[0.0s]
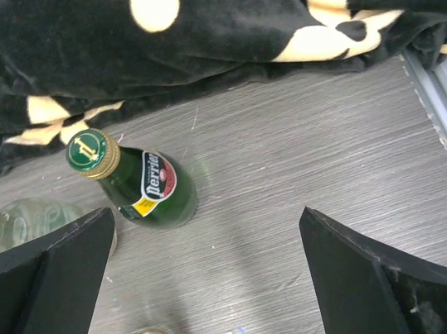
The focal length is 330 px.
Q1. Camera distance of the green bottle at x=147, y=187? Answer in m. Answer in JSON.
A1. {"answer_m": 0.230}

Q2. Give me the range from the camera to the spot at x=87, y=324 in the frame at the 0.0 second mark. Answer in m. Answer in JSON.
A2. {"answer_m": 0.117}

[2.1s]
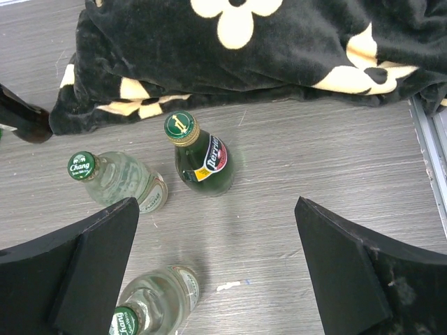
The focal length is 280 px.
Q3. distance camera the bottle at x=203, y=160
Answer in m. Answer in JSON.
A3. {"answer_m": 0.268}

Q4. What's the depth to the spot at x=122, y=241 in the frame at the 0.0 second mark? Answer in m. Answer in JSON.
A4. {"answer_m": 0.352}

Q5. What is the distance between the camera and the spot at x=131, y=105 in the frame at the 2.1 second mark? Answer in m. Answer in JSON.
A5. {"answer_m": 0.433}

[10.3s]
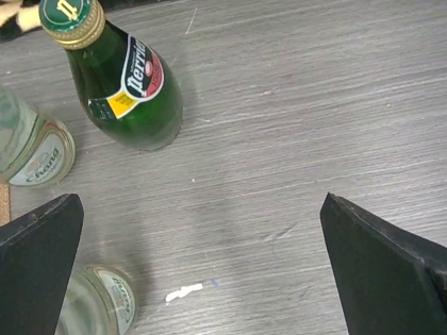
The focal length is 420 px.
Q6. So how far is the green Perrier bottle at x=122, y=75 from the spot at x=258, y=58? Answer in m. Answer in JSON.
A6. {"answer_m": 0.170}

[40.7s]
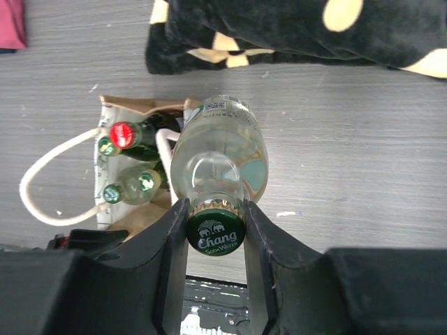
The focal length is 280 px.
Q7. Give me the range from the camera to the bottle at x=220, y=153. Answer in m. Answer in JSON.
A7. {"answer_m": 0.157}

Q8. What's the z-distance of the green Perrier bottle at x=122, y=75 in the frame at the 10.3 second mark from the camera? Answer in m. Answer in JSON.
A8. {"answer_m": 0.233}

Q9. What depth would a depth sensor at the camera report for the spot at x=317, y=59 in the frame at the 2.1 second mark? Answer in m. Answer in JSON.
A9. {"answer_m": 0.335}

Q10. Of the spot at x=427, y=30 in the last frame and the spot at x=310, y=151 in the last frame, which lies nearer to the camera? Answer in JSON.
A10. {"answer": "spot at x=427, y=30 in the last frame"}

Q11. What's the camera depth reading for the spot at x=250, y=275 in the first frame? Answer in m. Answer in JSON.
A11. {"answer_m": 0.328}

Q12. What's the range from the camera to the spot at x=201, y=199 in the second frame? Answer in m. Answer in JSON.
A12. {"answer_m": 0.394}

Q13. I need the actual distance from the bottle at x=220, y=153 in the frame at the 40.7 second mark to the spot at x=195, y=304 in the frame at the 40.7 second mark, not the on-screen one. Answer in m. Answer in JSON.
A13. {"answer_m": 0.096}

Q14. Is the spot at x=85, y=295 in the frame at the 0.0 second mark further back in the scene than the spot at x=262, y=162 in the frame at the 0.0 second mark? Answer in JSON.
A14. {"answer": false}

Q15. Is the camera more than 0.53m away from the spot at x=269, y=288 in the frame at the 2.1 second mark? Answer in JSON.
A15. {"answer": false}

